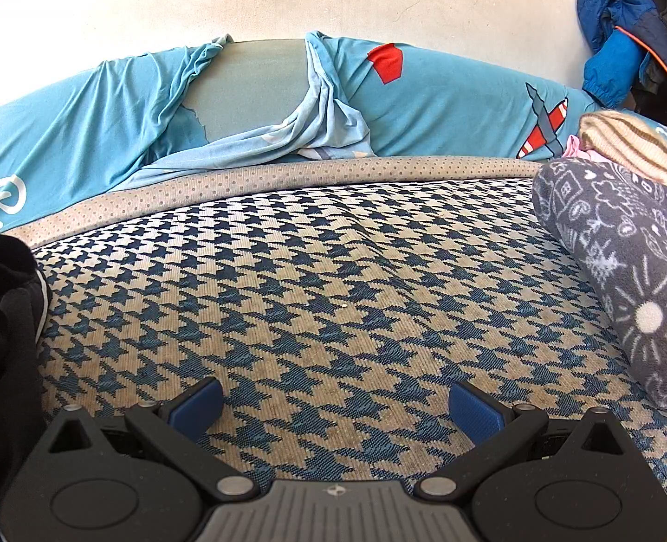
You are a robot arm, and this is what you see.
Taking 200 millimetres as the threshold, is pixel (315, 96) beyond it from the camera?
Yes.
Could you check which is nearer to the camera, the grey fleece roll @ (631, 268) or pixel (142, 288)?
The grey fleece roll @ (631, 268).
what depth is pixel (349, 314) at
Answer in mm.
190 millimetres.
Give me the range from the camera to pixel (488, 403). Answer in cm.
10.0 centimetres.
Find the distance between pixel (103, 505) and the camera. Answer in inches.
1.6 inches.
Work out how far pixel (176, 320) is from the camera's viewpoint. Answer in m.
0.183 metres.
